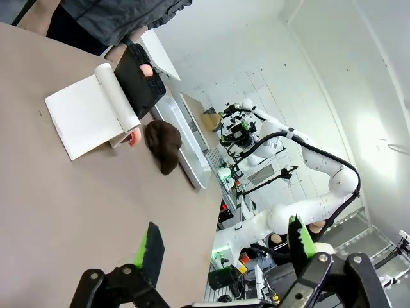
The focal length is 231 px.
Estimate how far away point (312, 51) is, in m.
3.088
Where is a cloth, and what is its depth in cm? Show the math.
Pixel: (163, 144)
Edges: (153, 120), (177, 166)
Size in the image = √((177 - 153)² + (166 - 120)²) = 52 px
Real size ≈ 13.5 cm
Distance = focal length × real size / size in the image = 231 × 13.5 / 52 = 60.0 cm
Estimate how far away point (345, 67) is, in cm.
242.5
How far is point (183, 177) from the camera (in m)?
0.692
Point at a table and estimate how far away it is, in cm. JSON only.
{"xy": [64, 205], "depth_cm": 23.4}
